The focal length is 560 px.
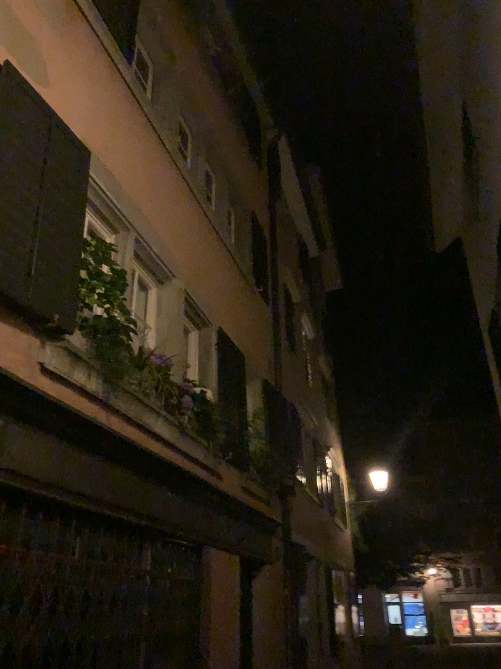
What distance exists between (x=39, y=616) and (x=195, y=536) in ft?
6.35

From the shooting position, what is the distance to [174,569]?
4.21 metres

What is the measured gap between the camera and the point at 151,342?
4996 mm

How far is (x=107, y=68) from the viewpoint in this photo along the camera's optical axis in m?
4.59

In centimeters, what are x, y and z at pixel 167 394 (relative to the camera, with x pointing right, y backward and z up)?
(-62, -422, -51)

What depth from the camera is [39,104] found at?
3.26m

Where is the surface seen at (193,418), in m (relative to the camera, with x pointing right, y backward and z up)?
(-0.46, -4.57, -0.74)

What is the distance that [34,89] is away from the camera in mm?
3258

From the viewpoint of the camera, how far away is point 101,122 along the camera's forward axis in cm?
414

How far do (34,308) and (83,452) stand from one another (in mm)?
861

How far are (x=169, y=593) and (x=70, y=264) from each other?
2.50 meters

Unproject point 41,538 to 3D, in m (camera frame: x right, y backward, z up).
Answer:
(-1.10, -2.96, -1.12)

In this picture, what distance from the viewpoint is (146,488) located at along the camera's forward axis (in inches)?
149

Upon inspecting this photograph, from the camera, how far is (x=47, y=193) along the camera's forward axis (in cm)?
313

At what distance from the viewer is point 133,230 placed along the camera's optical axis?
4.54 m
